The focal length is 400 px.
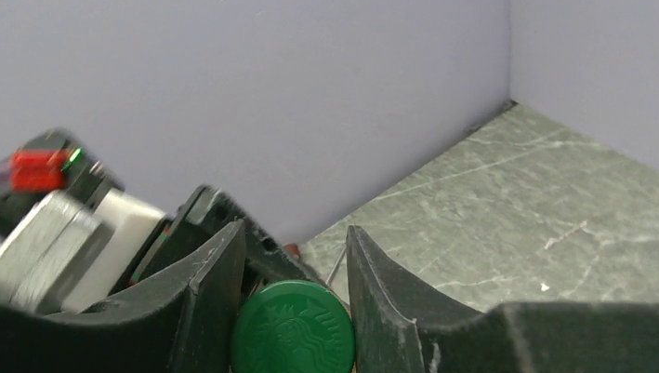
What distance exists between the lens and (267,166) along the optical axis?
0.70m

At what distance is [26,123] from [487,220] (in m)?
0.71

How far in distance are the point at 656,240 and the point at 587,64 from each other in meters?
0.29

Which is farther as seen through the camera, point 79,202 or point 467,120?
point 467,120

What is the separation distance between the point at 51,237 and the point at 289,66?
1.701 ft

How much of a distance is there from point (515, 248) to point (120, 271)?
604mm

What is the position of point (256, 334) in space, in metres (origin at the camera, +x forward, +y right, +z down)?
(0.117, -0.021, 0.043)

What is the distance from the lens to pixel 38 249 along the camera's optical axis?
0.488 feet

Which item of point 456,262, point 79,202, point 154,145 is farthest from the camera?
point 456,262

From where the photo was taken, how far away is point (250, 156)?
0.68 m

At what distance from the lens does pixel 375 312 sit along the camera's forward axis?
0.233ft

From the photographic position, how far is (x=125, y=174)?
59.8cm

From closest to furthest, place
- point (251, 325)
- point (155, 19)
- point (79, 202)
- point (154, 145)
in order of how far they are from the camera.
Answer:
point (251, 325) → point (79, 202) → point (155, 19) → point (154, 145)

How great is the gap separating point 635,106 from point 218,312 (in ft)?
2.44

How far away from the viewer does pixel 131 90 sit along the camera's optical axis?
1.785ft

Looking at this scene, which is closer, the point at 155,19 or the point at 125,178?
the point at 155,19

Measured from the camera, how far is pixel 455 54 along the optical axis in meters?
0.75

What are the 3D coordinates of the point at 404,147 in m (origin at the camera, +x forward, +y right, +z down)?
(0.815, 0.150, -0.078)

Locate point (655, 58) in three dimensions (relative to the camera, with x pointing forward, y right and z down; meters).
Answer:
(0.565, 0.446, -0.176)

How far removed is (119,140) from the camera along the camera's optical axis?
0.57 m

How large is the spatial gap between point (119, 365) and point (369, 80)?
687mm

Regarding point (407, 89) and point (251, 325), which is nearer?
point (251, 325)

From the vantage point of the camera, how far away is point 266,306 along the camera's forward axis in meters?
0.12
